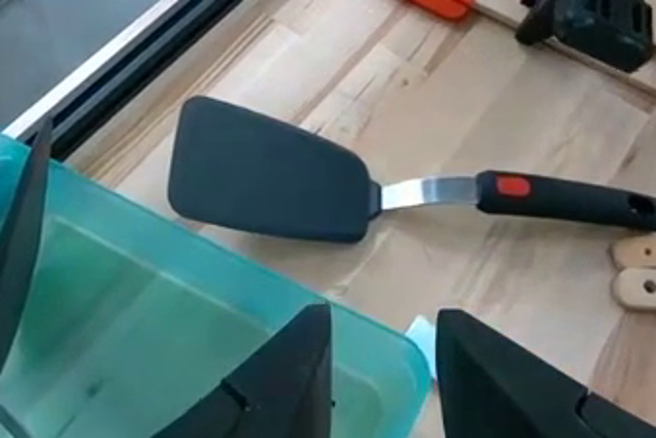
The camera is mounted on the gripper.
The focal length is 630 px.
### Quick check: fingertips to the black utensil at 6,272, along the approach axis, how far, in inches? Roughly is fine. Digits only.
5

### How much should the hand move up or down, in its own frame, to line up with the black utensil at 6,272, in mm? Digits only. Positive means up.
-43

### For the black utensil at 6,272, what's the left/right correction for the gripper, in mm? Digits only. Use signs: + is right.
-140

